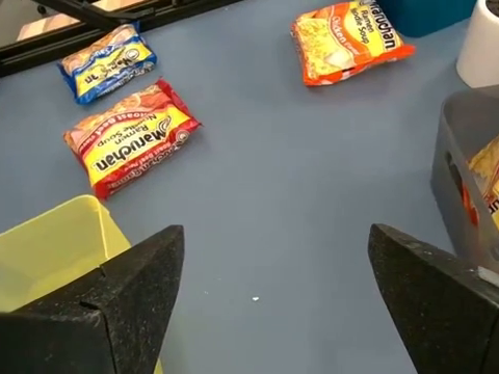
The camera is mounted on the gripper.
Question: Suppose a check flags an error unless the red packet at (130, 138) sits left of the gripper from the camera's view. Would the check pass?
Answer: yes

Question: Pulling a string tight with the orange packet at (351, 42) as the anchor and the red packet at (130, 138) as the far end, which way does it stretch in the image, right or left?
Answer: left

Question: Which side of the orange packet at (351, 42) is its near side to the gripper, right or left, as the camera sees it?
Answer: left

